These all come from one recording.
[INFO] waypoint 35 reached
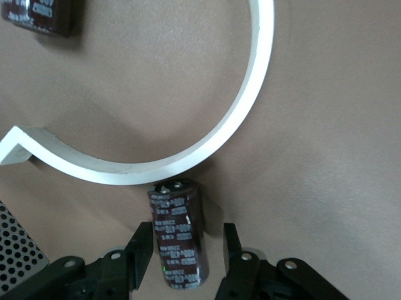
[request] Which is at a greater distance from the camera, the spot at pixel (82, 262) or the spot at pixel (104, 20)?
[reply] The spot at pixel (104, 20).
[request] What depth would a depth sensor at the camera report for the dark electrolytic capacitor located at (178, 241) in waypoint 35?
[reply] Roughly 14.1 centimetres.
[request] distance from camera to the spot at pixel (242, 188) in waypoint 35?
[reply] Roughly 16.1 centimetres.
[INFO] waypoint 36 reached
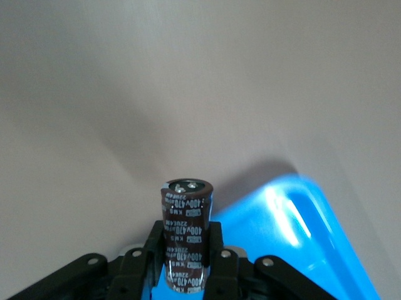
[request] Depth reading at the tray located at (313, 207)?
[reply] Roughly 23.7 centimetres.
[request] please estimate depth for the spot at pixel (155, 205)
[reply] Roughly 25.1 centimetres.
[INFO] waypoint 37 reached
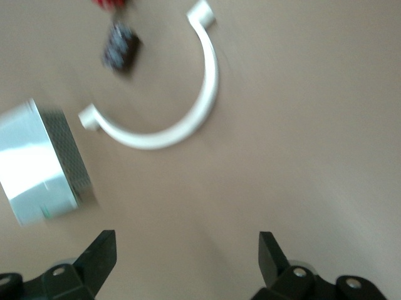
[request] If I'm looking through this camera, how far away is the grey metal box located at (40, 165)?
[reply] Roughly 29.5 centimetres.
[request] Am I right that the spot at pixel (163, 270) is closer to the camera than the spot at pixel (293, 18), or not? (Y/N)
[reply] N.
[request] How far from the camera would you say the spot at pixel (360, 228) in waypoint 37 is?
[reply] Roughly 26.6 centimetres.
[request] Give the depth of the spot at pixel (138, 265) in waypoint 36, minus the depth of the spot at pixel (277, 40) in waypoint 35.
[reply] -3.3 centimetres.
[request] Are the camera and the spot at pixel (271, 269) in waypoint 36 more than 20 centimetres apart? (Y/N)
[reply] N.
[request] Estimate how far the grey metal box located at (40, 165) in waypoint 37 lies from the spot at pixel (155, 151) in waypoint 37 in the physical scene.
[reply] Roughly 14.1 centimetres.
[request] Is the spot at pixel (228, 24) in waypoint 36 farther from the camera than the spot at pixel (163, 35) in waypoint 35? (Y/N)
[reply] Y.
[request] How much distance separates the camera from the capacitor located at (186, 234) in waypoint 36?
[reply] Roughly 13.2 centimetres.
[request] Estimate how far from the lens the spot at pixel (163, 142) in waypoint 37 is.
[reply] Roughly 28.8 centimetres.
